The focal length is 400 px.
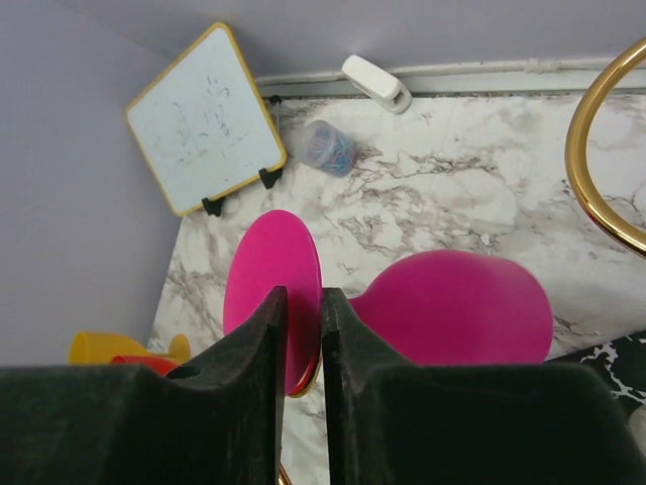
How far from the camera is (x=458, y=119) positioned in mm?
429

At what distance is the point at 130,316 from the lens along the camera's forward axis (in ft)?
2.618

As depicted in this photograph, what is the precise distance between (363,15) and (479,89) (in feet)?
0.478

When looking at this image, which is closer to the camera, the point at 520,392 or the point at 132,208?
the point at 520,392

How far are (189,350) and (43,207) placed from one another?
0.339 m

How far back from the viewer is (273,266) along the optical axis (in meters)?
0.160

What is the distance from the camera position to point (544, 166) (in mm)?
364

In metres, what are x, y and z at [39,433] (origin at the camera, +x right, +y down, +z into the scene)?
(-0.022, 0.015, 0.031)

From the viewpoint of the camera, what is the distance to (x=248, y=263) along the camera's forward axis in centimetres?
17.4

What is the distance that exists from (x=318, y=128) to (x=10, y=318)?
0.603 m

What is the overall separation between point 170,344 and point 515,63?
0.697 metres

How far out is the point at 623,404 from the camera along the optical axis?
28.2 centimetres

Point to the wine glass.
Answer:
(454,308)

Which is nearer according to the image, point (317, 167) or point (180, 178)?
point (317, 167)

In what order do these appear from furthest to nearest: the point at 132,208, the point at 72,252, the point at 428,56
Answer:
1. the point at 132,208
2. the point at 72,252
3. the point at 428,56

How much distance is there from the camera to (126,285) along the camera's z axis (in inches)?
30.68

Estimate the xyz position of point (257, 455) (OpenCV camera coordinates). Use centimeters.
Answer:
(-1.2, 3.6, 6.8)

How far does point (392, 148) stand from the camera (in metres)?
0.480
